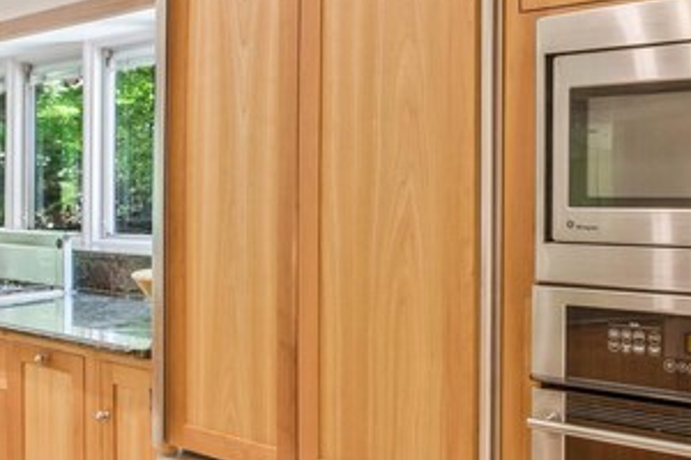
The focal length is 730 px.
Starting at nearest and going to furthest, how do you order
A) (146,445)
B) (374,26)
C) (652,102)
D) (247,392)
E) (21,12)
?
1. (652,102)
2. (374,26)
3. (247,392)
4. (146,445)
5. (21,12)

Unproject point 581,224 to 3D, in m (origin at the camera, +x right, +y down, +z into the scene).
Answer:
(0.39, -0.01, 1.15)

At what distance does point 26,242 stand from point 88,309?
100cm

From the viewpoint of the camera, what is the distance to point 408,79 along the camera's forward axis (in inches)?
54.1

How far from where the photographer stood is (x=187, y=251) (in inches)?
71.2

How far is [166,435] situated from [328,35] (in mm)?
1034

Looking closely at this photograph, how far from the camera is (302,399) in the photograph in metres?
1.55

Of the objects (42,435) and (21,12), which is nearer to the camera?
(42,435)

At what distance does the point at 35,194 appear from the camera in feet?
13.4

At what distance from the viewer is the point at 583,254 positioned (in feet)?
3.76

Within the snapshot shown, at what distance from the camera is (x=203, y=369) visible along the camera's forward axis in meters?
1.78

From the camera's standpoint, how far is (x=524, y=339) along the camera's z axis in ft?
4.09

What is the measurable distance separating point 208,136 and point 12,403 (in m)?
1.40

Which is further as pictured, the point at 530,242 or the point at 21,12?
the point at 21,12

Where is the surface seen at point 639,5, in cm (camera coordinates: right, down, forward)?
(46, -35, 107)

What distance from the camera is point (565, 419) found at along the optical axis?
118 cm

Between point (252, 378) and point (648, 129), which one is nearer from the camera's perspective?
point (648, 129)

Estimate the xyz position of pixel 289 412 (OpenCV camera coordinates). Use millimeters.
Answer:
(-109, 383, 1582)

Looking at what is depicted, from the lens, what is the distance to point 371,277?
4.72ft

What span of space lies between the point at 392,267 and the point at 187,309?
620 millimetres

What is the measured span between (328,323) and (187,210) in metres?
0.50

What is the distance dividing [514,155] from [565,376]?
0.39 meters

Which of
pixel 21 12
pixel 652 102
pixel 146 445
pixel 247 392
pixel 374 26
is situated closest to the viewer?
pixel 652 102
